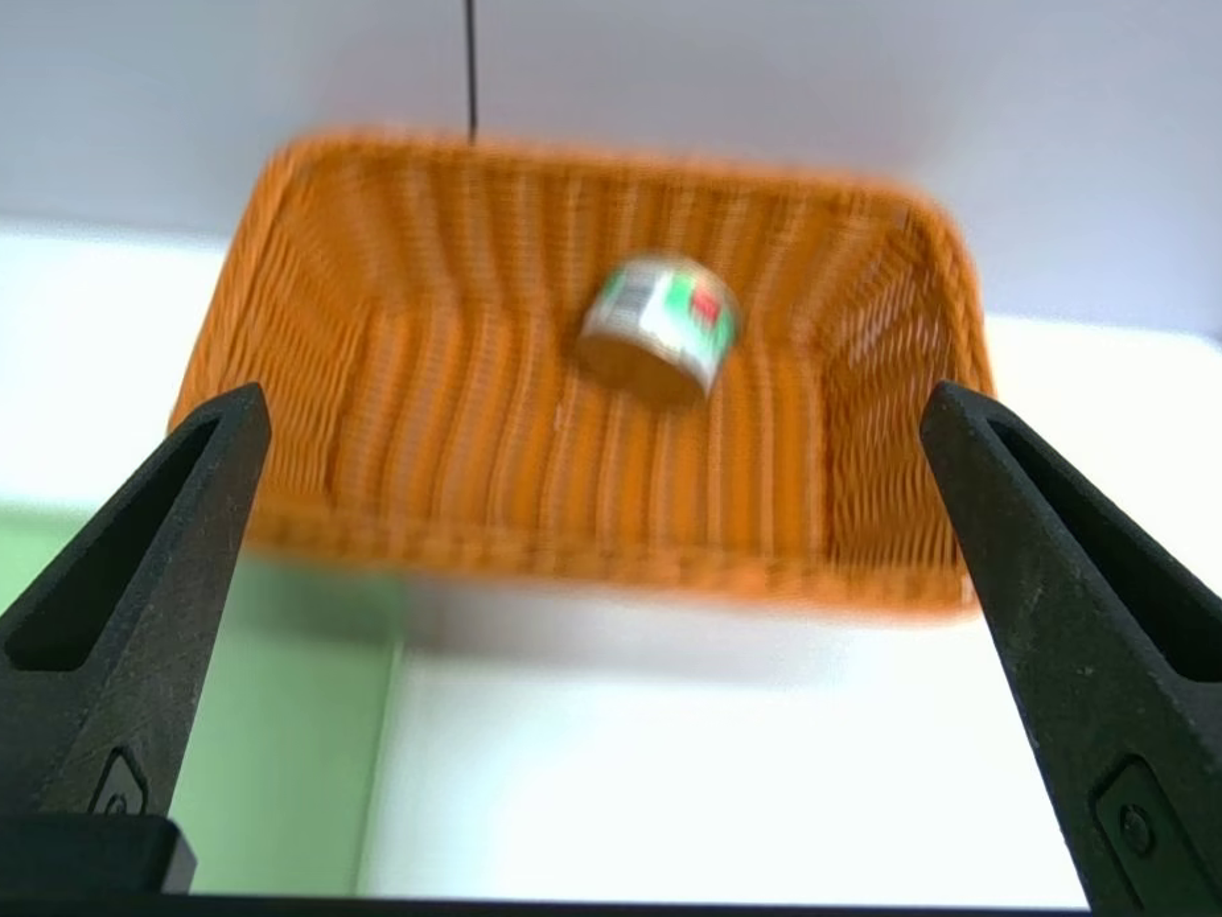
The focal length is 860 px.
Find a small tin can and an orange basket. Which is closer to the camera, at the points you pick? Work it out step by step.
Small tin can: at (661, 324), depth ~ 35.7 cm
Orange basket: at (426, 251), depth ~ 41.4 cm
Comparison: 35.7 < 41.4
Closer to the camera: small tin can
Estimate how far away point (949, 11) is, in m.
0.310
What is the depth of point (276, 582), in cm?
36.8
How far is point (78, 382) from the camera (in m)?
0.422
